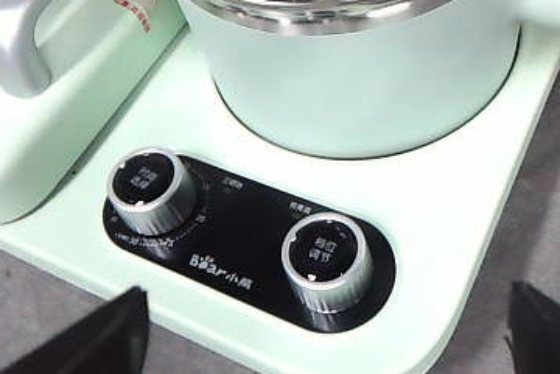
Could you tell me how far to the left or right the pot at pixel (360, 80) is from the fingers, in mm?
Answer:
13 mm to the right
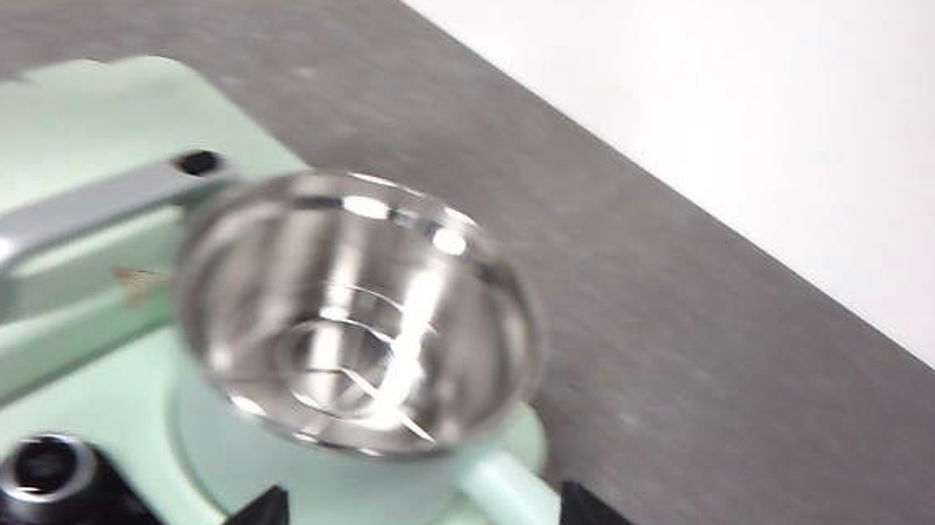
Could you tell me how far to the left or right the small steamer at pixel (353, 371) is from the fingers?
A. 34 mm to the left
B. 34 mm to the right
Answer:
A.
